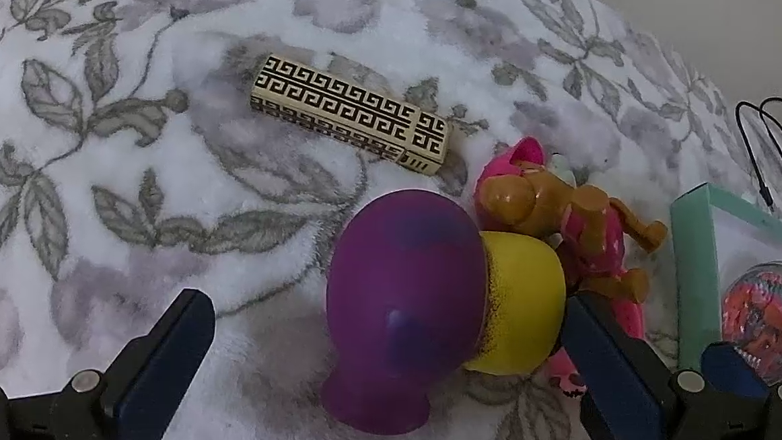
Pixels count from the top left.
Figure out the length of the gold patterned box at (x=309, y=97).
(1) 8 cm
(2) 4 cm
(1)
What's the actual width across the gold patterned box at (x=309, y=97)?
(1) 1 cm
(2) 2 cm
(2)
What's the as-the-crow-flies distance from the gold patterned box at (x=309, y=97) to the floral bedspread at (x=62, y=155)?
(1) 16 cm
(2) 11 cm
(2)
